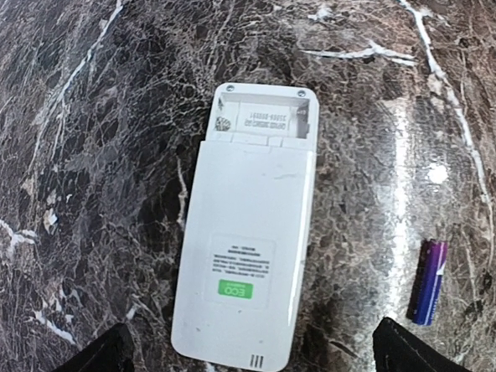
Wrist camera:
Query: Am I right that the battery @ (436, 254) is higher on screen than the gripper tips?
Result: yes
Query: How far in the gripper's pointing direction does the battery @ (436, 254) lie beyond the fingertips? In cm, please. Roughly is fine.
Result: 3 centimetres
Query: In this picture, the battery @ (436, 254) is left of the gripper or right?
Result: right
